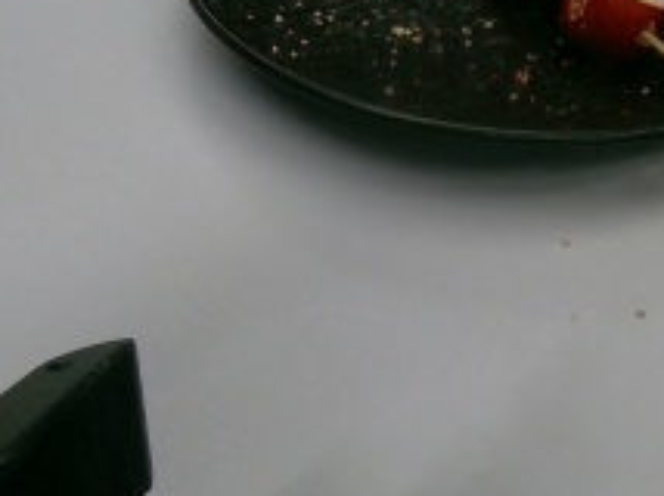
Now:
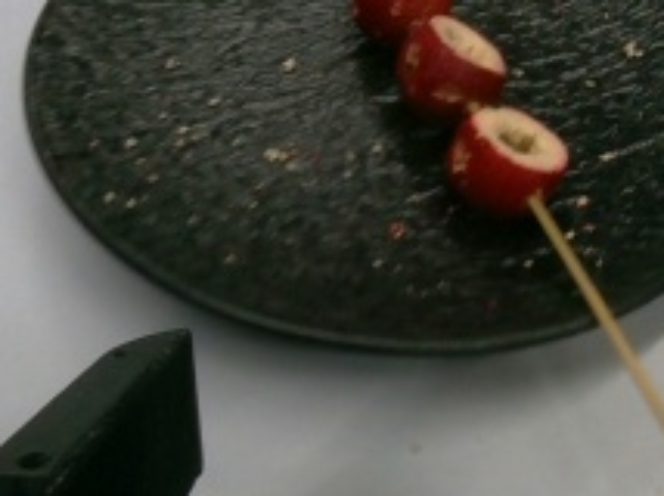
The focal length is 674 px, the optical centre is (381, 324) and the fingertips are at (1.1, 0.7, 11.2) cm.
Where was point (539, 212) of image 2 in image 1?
[655, 42]
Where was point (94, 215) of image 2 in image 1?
[265, 57]
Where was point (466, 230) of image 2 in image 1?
[583, 76]
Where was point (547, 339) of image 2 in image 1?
out of view
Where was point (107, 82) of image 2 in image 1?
out of view
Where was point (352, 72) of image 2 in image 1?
out of view
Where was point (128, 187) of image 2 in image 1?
[287, 45]
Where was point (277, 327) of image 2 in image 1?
[448, 126]
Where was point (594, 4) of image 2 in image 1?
out of view
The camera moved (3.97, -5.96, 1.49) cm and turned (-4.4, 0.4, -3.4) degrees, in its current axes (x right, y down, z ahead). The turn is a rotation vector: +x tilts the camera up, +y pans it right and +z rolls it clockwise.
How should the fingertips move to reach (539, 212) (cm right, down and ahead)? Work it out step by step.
Match in image 1: (655, 42)
Lens distortion: small
Corrected for the turn = (655, 42) rotated by (4.4, -0.4, 3.4) degrees = (677, -3)
Disparity in y = -3 - 212 = -215 px
Pixels from centre = -3 - 324 = -327 px
Depth = (focal length · move down - pixels from centre · move ahead) / disparity = (674 · (-5.96) - (-327) · 1.49) / (-215) = (-4017.04 - (-487.23)) / (-215) = -3529.81 / (-215) = 16.4 cm
Right of the camera = (x - centre x) · depth / focal length = (539 - 381) · 16.4 / 674 = 3.8 cm
Down from the camera = (y - centre y) · depth / focal length = (212 - 324) · 16.4 / 674 = -2.7 cm
From the fingertips = (right, down, depth) - fingertips = (3.8, -2.7, 16.4) - (1.1, 0.7, 11.2) = (2.7, -3.4, 5.2) cm
Would the fingertips close on that exact spot? no
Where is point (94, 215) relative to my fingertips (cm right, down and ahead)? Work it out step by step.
Match in image 1: (265, 57)
Lens distortion: small
Corrected for the turn = (265, 57) rotated by (4.4, -0.4, 3.4) degrees = (274, -12)
Disparity in y = -12 - 215 = -227 px
Pixels from centre = -12 - 324 = -336 px
Depth = (focal length · move down - pixels from centre · move ahead) / disparity = (674 · (-5.96) - (-336) · 1.49) / (-227) = (-4017.04 - (-500.64)) / (-227) = -3516.4 / (-227) = 15.5 cm
Right of the camera = (x - centre x) · depth / focal length = (94 - 381) · 15.5 / 674 = -6.6 cm
Down from the camera = (y - centre y) · depth / focal length = (215 - 324) · 15.5 / 674 = -2.5 cm
From the fingertips = (right, down, depth) - fingertips = (-6.6, -2.5, 15.5) - (1.1, 0.7, 11.2) = (-7.7, -3.2, 4.3) cm
Would the fingertips close on that exact spot? no
